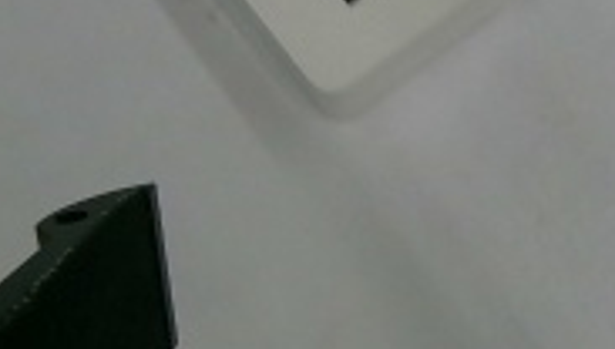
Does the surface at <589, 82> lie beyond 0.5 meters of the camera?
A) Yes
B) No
B) No
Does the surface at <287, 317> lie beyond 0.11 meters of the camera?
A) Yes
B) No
A) Yes
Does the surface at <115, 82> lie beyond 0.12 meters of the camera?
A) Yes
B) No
A) Yes
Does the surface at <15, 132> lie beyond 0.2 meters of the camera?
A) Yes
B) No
A) Yes
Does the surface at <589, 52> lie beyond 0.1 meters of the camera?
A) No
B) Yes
B) Yes
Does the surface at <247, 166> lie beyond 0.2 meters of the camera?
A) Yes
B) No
A) Yes
